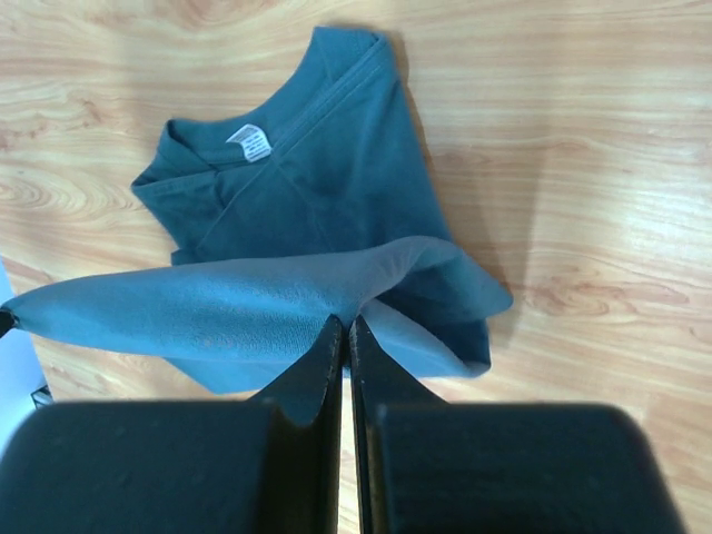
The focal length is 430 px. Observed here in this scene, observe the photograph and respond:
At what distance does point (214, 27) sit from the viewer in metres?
0.30

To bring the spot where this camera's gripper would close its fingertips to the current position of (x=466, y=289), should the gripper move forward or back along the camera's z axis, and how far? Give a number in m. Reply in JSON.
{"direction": "forward", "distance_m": 0.110}

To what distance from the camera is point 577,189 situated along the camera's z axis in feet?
0.76

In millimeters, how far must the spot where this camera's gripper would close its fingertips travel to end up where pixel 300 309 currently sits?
19

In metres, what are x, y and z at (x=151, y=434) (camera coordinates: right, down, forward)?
(-0.015, 0.013, 0.032)

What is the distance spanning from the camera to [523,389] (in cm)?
29.3

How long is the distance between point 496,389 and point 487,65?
0.21 meters

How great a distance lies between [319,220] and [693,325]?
0.758ft

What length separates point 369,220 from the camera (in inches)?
11.32

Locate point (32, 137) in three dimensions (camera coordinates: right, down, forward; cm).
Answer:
(-33.9, -13.6, 45.3)

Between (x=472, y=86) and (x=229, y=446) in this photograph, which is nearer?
(x=229, y=446)

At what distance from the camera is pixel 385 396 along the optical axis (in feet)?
0.26

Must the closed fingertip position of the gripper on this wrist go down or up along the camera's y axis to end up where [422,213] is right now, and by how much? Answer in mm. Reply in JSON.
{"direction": "up", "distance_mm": 53}

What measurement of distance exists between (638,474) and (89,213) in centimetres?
52.5

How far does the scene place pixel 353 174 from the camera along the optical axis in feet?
0.94

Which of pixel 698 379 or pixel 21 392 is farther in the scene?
pixel 21 392

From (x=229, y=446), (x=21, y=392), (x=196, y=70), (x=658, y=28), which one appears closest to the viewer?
(x=229, y=446)

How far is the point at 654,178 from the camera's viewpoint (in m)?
0.21

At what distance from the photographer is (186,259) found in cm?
39.3

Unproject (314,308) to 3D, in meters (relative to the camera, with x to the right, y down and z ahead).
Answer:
(-0.013, 0.015, 0.151)

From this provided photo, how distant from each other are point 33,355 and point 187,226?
530mm

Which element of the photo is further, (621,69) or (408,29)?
(408,29)

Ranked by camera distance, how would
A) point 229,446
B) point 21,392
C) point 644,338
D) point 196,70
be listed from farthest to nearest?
point 21,392 > point 196,70 > point 644,338 > point 229,446

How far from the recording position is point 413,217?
10.83 inches

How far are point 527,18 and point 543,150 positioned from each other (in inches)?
2.62

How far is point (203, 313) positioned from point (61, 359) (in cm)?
58.6

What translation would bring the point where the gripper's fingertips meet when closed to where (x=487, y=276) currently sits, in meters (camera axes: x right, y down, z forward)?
(0.085, -0.013, 0.116)
